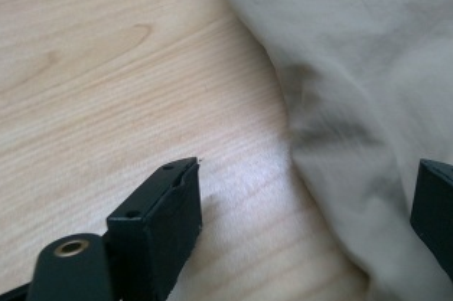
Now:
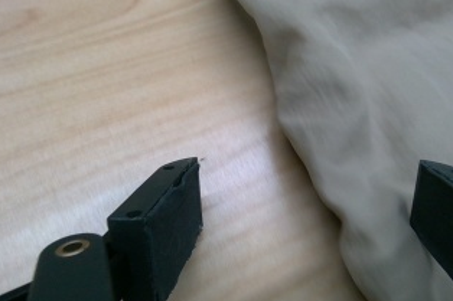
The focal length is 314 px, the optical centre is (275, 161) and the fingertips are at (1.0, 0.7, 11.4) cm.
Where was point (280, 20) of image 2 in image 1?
[294, 54]
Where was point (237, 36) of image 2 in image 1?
[250, 58]
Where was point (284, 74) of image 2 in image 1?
[300, 108]
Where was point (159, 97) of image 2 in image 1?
[171, 133]
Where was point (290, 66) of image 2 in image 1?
[306, 102]
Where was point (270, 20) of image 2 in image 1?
[283, 53]
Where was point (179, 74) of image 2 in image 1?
[192, 105]
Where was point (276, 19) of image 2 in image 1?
[289, 52]
